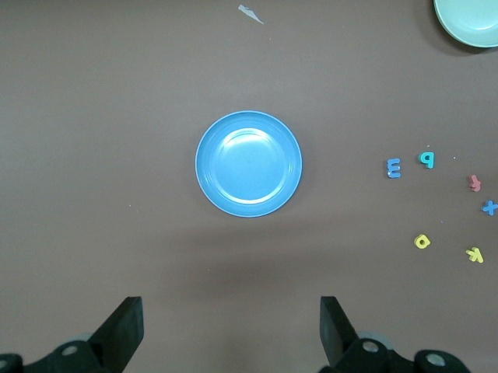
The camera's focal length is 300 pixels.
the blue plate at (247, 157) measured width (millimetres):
196
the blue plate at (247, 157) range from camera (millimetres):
574
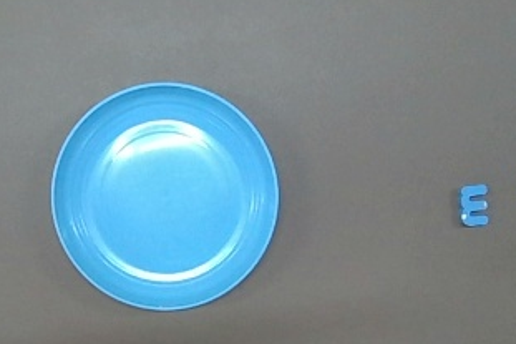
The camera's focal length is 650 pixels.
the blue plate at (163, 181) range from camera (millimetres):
575
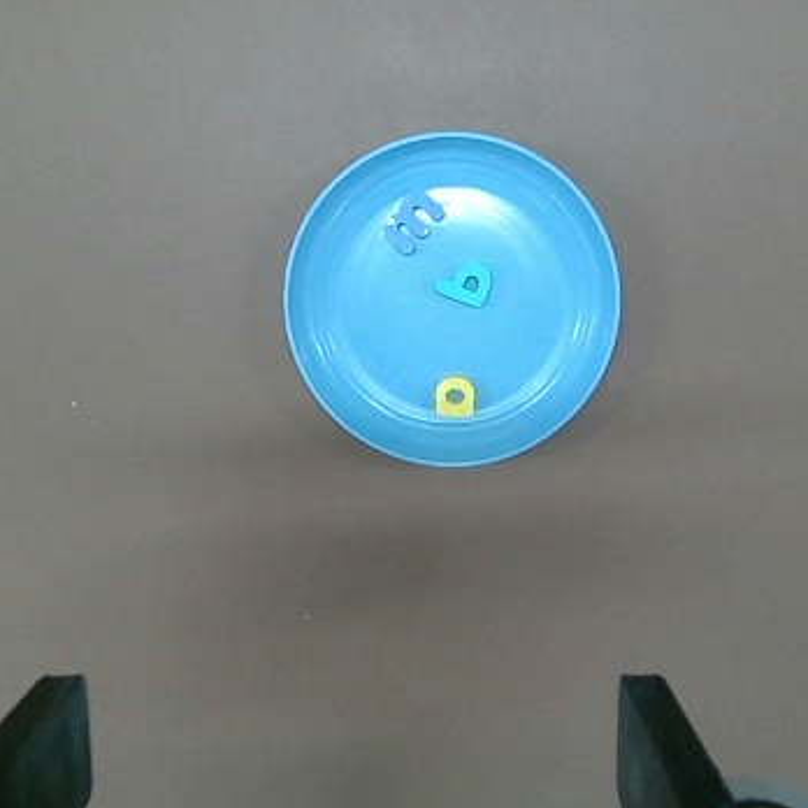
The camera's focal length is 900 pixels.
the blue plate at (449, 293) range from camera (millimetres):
542
